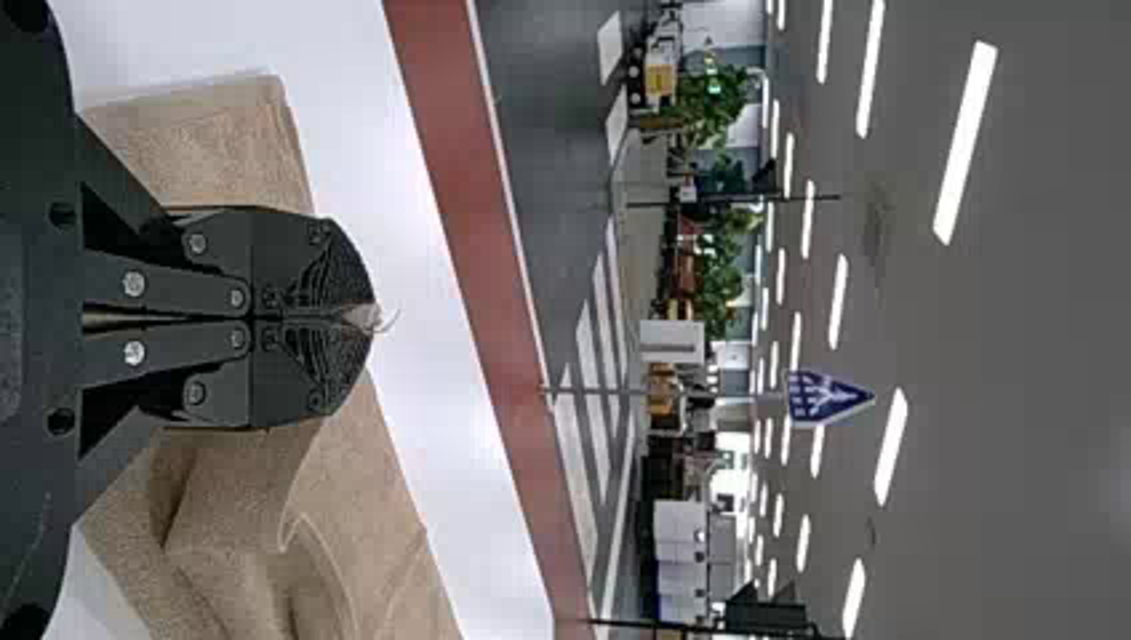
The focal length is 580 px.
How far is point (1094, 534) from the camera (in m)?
2.506
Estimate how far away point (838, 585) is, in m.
7.006
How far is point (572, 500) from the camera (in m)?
4.860
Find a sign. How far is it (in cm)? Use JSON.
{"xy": [825, 398], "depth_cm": 335.9}
